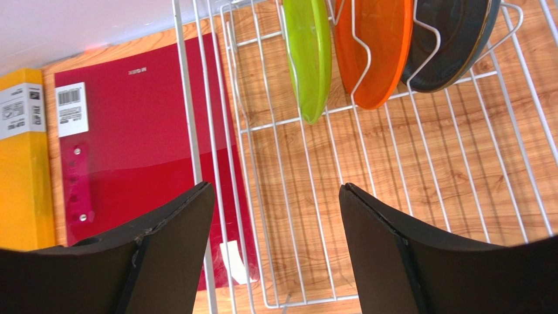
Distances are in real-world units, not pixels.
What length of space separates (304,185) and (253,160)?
6.6 centimetres

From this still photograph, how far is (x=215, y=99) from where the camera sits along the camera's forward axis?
35.0cm

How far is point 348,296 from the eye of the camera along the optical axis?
0.299 metres

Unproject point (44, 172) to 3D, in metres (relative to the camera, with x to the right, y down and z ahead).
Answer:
(-0.311, 0.023, 0.374)

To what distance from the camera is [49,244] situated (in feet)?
1.177

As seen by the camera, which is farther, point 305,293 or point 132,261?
point 305,293

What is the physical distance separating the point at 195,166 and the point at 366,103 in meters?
0.168

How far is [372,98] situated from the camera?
256mm

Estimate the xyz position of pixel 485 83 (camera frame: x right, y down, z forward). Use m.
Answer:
(0.229, -0.079, 0.302)

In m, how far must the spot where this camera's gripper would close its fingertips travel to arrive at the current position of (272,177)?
0.180

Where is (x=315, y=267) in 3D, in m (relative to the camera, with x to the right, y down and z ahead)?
(0.044, 0.124, 0.309)

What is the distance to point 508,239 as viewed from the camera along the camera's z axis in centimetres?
28.1

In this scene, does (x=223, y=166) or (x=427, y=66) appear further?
(x=223, y=166)

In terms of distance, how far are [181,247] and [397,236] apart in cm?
7.4

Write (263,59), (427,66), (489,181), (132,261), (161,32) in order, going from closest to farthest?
(132,261) < (427,66) < (489,181) < (263,59) < (161,32)

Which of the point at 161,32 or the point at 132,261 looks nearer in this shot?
the point at 132,261

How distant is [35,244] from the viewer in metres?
0.348

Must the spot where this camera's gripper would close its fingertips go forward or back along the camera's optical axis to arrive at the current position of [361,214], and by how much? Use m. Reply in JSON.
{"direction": "back", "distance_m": 0.042}

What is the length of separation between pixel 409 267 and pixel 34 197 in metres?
0.450

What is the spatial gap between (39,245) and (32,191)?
0.070m

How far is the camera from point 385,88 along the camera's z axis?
0.231 meters

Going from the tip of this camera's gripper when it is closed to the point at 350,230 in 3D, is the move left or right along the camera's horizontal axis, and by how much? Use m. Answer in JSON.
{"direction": "right", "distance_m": 0.034}

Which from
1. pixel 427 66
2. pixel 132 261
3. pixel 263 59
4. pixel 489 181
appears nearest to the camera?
pixel 132 261

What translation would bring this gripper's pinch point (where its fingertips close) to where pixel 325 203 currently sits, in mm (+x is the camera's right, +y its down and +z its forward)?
(57, 36, 167)

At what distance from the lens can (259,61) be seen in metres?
0.350

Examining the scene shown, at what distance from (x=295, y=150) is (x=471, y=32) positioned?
0.632 ft

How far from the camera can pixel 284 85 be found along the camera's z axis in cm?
34.1
